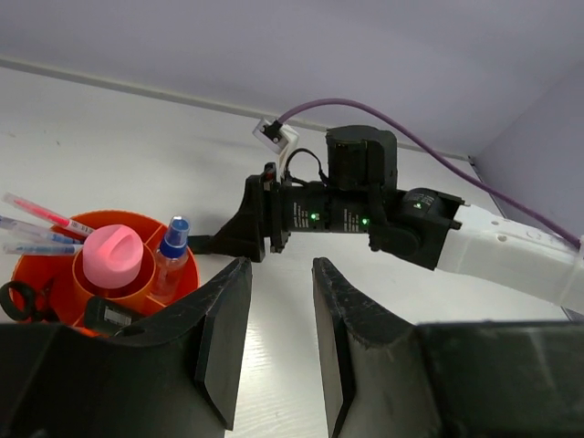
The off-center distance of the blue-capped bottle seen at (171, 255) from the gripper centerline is 11 cm left.
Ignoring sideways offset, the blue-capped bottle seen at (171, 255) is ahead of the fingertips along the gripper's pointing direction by 10 cm.
